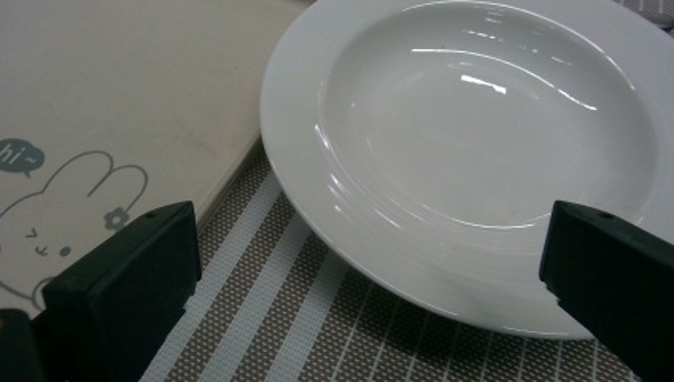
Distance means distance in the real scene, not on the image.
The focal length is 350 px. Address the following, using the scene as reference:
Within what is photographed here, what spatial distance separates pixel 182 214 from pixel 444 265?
0.091 m

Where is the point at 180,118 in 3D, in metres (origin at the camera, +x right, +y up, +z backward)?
(-0.086, 0.040, -0.190)

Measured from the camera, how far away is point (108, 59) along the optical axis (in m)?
0.213

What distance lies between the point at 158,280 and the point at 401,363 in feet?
0.330

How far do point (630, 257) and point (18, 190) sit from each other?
235 millimetres

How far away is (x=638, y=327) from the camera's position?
6.6 cm

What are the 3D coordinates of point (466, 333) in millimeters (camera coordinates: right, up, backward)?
(53, -58, -140)

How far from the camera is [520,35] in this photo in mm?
202

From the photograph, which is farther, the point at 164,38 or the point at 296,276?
the point at 164,38

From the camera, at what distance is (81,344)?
56mm

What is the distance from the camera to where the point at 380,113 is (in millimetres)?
186

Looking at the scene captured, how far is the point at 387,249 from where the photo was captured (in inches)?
5.00

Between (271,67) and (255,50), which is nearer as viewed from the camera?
(271,67)

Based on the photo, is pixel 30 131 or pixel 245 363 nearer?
pixel 245 363

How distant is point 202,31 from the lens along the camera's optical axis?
22.7cm

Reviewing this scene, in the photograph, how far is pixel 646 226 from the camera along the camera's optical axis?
0.144 m

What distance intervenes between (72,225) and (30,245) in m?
0.017

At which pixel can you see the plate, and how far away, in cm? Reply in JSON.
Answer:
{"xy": [485, 159], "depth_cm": 17.5}
